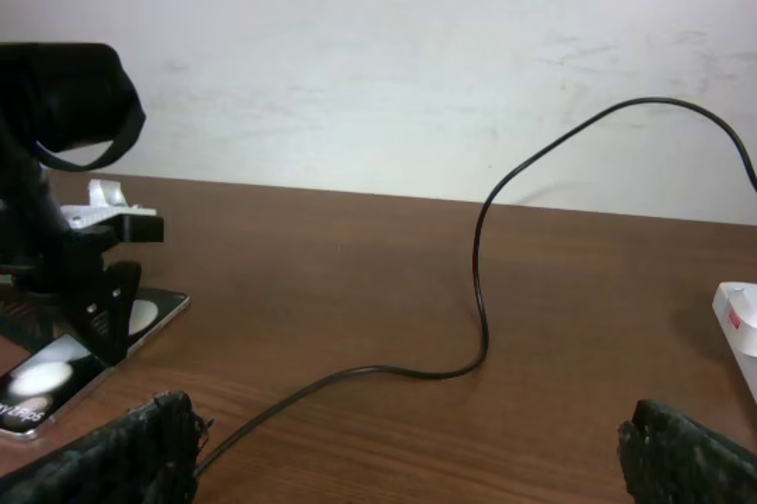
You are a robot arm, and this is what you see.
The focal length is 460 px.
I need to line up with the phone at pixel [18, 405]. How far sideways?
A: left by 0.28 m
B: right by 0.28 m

A

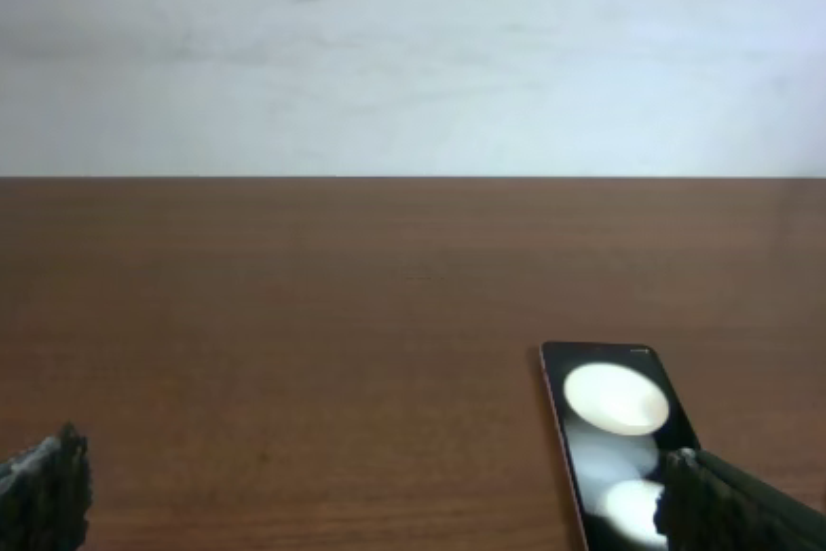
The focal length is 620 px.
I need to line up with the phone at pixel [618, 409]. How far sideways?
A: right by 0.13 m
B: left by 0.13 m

A

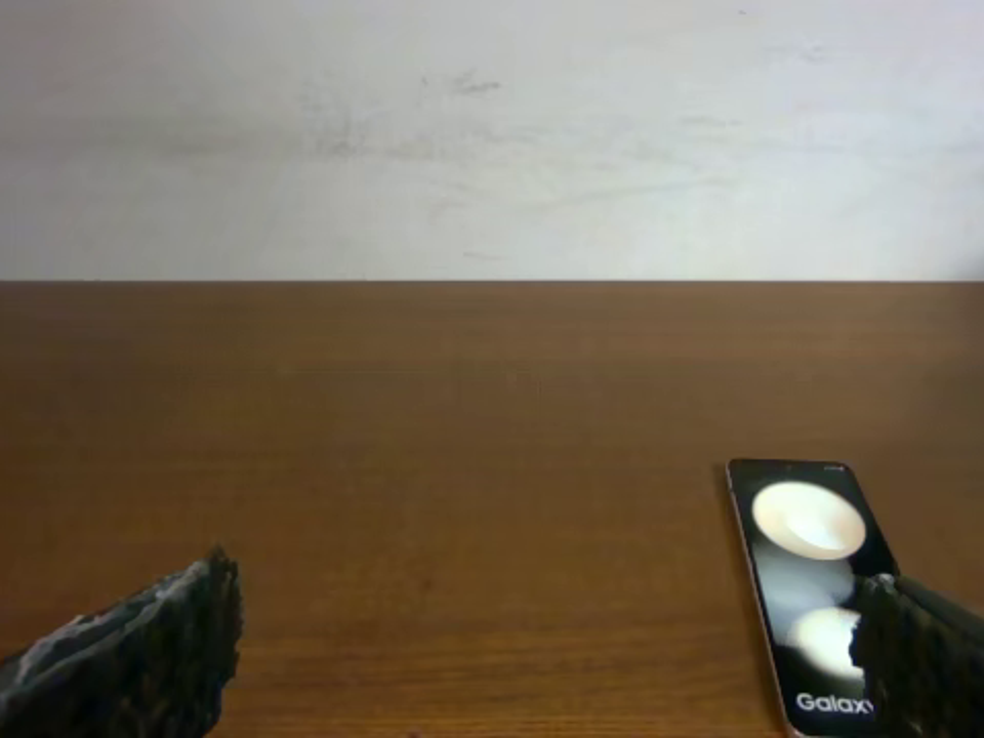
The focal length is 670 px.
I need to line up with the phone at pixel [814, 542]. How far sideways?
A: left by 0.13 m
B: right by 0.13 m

B

